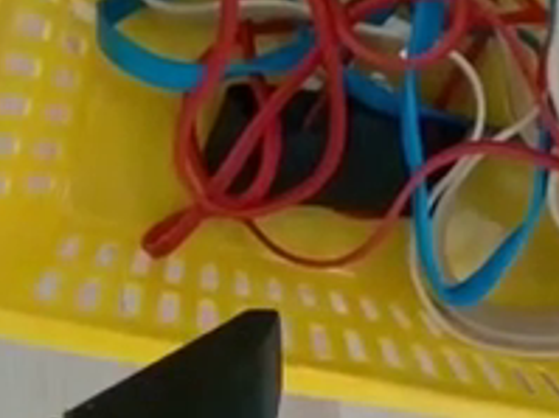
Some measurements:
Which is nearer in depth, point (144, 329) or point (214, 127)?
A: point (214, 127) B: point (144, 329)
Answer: B: point (144, 329)
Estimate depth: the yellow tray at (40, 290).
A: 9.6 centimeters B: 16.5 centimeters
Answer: B: 16.5 centimeters
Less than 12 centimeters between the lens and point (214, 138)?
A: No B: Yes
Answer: A: No
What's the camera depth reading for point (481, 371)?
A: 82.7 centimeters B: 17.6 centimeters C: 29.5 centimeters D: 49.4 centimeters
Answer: B: 17.6 centimeters
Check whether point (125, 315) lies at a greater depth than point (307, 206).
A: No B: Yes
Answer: A: No
